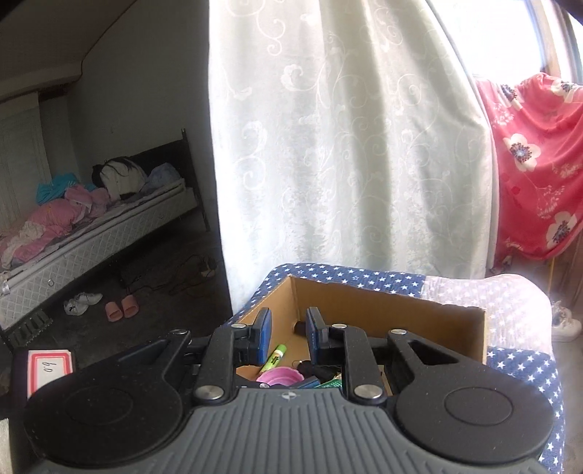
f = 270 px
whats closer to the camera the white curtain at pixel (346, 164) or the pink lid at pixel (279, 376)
pink lid
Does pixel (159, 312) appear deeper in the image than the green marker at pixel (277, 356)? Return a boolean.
true
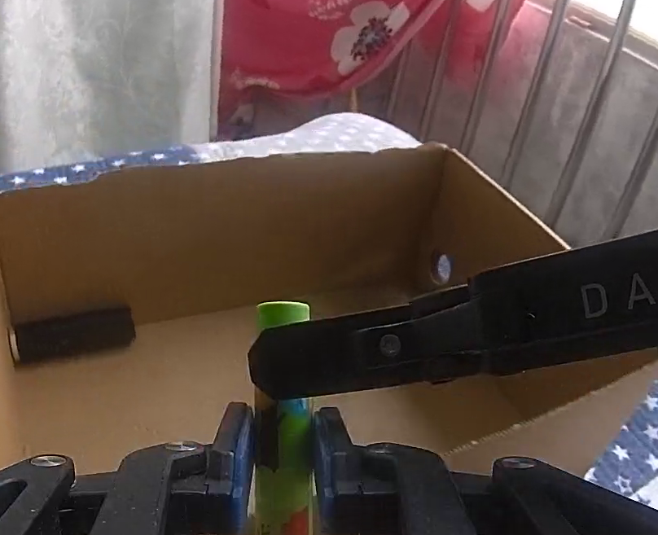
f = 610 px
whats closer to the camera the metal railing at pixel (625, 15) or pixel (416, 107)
metal railing at pixel (625, 15)
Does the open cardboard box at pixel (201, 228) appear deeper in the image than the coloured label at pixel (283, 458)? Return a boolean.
true
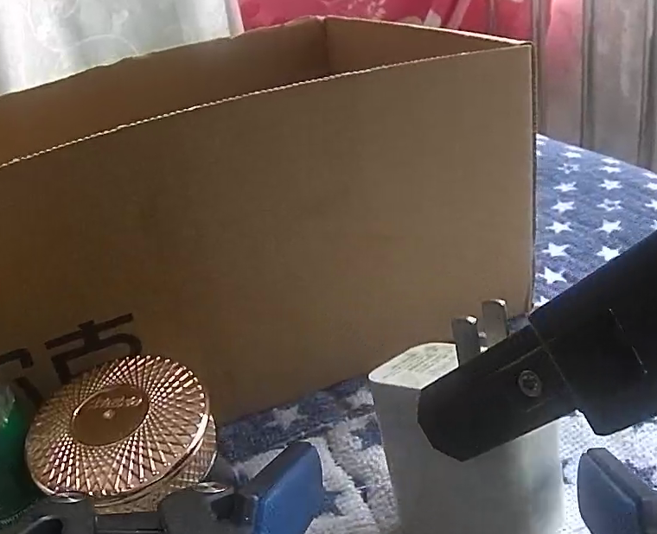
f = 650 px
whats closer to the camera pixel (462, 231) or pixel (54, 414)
pixel (54, 414)
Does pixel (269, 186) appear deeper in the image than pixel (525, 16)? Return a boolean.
false
